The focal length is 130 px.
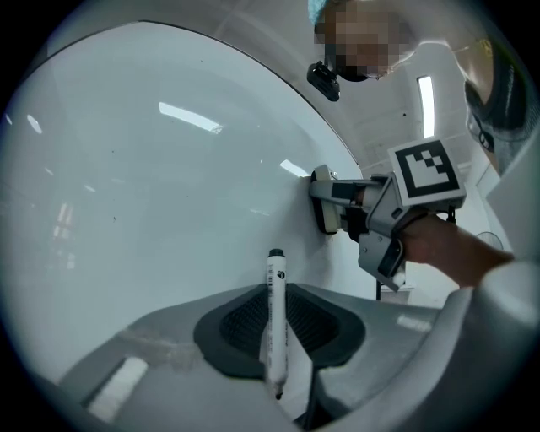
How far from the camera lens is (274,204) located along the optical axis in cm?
14.1

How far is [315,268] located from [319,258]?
1.8 centimetres

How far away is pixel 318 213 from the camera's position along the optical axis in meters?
0.191

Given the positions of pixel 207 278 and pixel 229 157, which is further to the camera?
pixel 229 157

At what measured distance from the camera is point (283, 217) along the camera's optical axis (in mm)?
144

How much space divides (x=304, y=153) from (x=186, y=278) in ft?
0.834

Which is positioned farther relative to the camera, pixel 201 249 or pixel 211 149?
pixel 211 149

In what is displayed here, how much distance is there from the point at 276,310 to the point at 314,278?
0.272ft

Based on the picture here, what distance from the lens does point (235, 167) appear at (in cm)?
11.8

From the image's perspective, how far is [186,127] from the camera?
90mm

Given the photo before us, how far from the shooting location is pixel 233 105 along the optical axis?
0.135 meters

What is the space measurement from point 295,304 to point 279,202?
4.11 inches

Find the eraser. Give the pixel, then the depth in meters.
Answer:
[325,200], 0.167 meters

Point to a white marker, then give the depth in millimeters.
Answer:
(276, 288), 101 millimeters

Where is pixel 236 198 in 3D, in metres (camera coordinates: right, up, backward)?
(-0.031, 0.017, -0.111)

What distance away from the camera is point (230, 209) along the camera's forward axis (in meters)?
0.105

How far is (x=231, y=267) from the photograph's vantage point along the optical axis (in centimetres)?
9.4

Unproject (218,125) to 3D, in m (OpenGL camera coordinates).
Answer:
(-0.057, 0.100, -0.114)

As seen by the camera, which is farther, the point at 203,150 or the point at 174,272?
the point at 203,150
